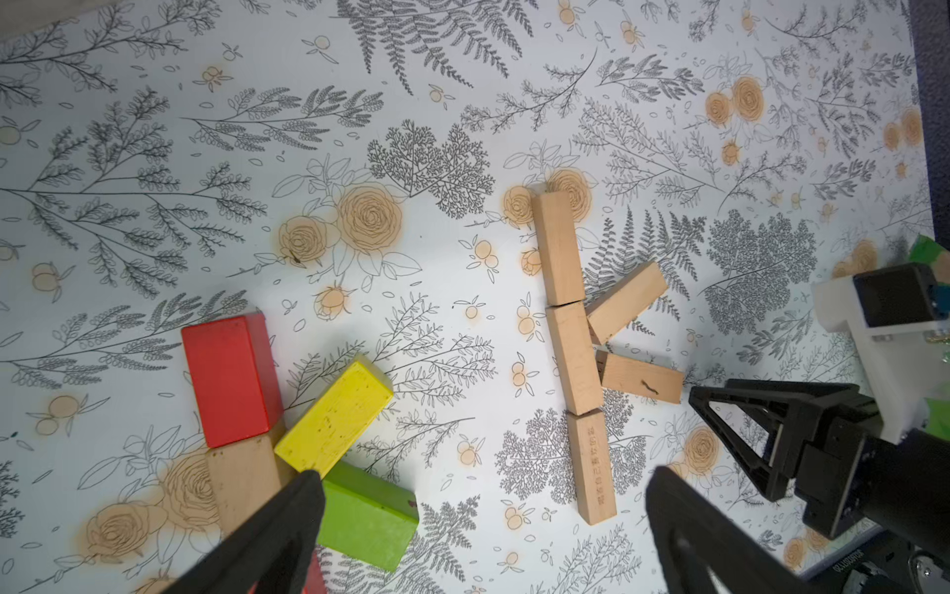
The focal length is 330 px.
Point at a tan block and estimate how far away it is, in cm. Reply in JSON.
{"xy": [621, 304], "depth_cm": 25.3}
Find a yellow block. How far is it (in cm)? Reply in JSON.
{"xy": [314, 444], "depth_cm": 17.7}
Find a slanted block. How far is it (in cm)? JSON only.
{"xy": [225, 345], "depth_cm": 16.7}
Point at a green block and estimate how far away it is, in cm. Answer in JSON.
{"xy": [371, 516], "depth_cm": 18.5}
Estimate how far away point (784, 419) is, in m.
0.21
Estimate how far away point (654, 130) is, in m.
0.28
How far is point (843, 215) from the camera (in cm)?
34.9
